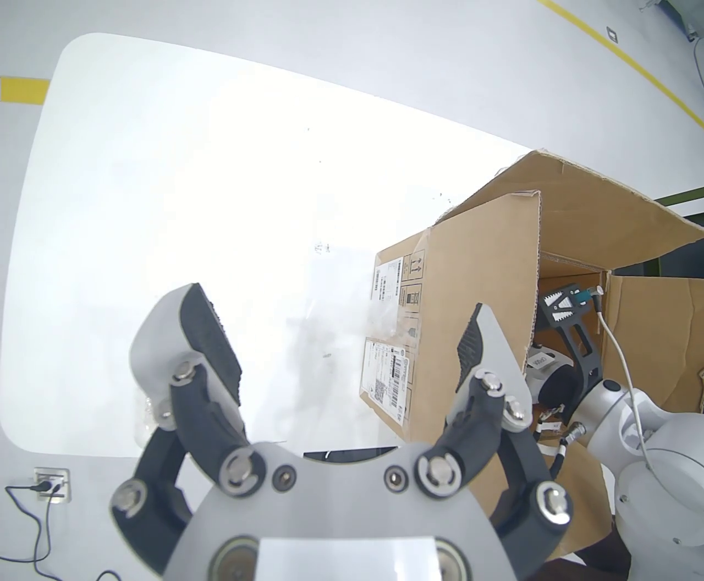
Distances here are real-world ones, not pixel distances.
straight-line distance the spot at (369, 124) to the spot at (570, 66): 2.155m
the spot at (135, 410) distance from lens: 0.337m
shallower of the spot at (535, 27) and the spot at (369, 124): the spot at (369, 124)
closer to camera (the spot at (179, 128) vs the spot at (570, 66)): the spot at (179, 128)
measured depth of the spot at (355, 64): 1.104m
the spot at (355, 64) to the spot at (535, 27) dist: 1.368m
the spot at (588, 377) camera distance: 0.246m
